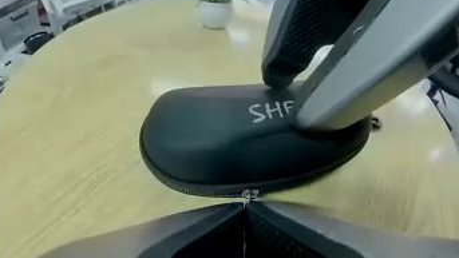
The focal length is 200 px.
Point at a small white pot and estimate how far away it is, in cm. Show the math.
Pixel: (214, 15)
Opposite edges: (198, 15), (232, 15)
Apparent size = 232 − 198 = 34 px
True size ≈ 5.4 cm
Depth = focal length × true size / apparent size = 200 × 5.4 / 34 = 31.8 cm
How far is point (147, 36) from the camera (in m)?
0.279
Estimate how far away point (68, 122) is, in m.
0.144
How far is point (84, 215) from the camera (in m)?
0.096
